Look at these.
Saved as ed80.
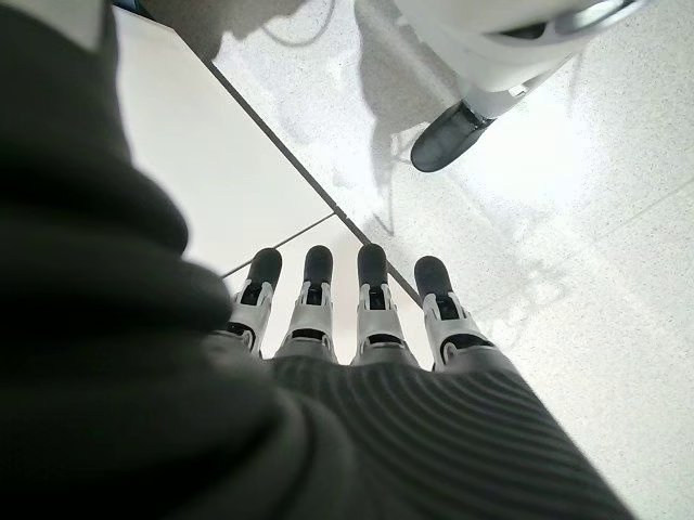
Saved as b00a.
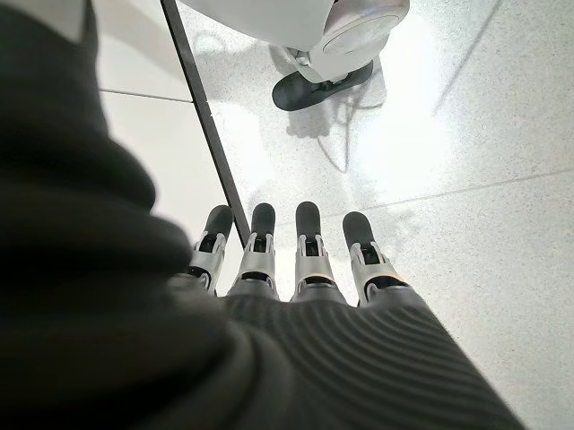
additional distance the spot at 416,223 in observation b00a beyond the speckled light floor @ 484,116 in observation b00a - 8.1 cm.
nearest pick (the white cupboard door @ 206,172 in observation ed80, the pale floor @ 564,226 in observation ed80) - The white cupboard door.
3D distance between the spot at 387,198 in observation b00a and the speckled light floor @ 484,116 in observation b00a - 19.6 cm.
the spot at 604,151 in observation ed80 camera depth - 44.4 cm.
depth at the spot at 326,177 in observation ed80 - 60.0 cm.
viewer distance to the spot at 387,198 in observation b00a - 52.2 cm.
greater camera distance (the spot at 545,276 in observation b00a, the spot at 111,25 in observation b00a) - The spot at 545,276 in observation b00a.
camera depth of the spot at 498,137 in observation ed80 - 50.1 cm.
